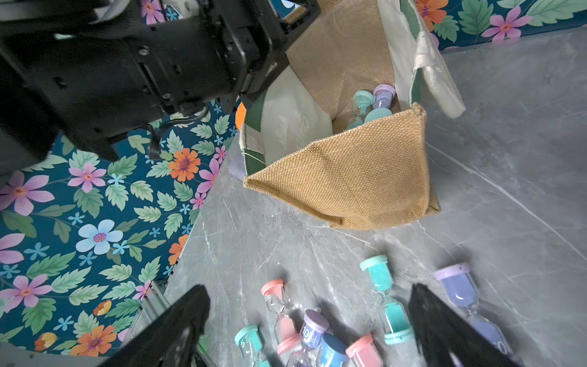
**Question:** How far does the TCP still need to travel forward to reach the level of the canvas bag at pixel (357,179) in inches?
**Answer:** approx. 5.8 inches

**Question:** The canvas bag sideways from the fingers: how far in inches?
**Answer:** 2.4 inches right

